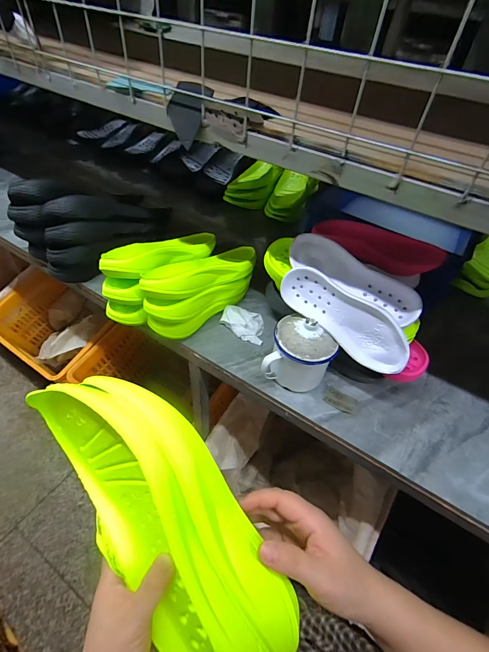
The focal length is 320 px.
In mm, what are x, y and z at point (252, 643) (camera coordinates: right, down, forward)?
(6, 233, 237)

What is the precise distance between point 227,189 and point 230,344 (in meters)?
0.59

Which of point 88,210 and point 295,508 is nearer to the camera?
point 295,508

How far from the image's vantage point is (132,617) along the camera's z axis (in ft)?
0.82

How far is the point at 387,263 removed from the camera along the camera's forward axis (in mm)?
598

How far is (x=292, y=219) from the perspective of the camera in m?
0.93

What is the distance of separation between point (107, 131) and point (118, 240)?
36.17 inches

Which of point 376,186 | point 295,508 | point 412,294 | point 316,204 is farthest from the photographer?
point 316,204

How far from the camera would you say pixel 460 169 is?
32.8cm

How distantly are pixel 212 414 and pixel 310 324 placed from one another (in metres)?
0.70

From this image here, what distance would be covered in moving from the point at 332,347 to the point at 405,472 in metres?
0.22

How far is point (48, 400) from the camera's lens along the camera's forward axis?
29.1 centimetres

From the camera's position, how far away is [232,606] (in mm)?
236

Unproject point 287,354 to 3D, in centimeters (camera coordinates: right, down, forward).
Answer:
(6.8, 4.6, 51.0)

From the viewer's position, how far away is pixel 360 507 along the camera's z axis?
83.8 centimetres

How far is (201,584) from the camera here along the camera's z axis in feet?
0.76

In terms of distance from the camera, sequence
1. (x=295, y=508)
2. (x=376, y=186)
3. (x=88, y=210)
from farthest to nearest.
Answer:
(x=88, y=210) → (x=376, y=186) → (x=295, y=508)

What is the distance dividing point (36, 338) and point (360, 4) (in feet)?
7.97

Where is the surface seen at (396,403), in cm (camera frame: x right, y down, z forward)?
(27.5, 14.1, 58.5)

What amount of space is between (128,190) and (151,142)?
0.21 m

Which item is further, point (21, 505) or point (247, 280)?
point (21, 505)

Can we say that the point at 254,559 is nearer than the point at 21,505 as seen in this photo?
Yes

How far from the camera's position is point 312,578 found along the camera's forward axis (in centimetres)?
24.6
